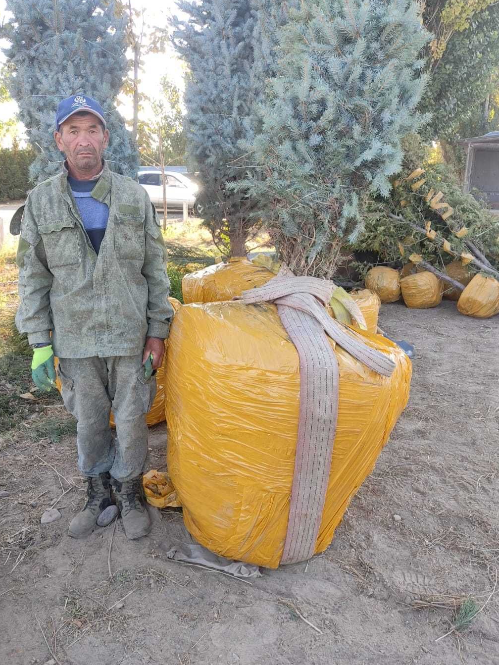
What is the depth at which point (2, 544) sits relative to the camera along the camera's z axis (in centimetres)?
222

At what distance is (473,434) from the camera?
3.21 metres

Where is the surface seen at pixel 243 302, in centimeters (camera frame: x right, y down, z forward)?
(-2, -13, 216)

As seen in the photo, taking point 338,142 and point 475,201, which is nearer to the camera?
point 338,142

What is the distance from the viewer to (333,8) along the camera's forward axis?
219cm

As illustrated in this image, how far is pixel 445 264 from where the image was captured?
618 centimetres

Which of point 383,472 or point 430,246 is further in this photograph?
point 430,246

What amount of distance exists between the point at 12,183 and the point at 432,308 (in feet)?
66.8

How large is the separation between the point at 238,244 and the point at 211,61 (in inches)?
52.4

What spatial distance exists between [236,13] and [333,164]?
1775 mm

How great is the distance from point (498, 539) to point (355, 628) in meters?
0.87

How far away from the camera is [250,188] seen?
298 cm

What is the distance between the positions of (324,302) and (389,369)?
0.41 m

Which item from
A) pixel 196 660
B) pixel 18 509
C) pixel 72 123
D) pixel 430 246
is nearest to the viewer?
pixel 196 660

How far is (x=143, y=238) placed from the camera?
218 cm

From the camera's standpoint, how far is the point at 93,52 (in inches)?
132

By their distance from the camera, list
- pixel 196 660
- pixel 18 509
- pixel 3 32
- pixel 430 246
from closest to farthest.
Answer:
1. pixel 196 660
2. pixel 18 509
3. pixel 3 32
4. pixel 430 246

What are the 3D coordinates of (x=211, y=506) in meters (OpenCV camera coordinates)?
(-0.15, 0.67, 1.98)

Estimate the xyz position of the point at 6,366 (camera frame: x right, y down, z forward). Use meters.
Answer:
(-1.97, 0.27, 4.05)

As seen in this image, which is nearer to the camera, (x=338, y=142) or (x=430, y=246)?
(x=338, y=142)

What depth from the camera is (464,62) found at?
21.9ft

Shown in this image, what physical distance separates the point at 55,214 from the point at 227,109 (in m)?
1.86

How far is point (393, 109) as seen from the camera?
7.09 ft
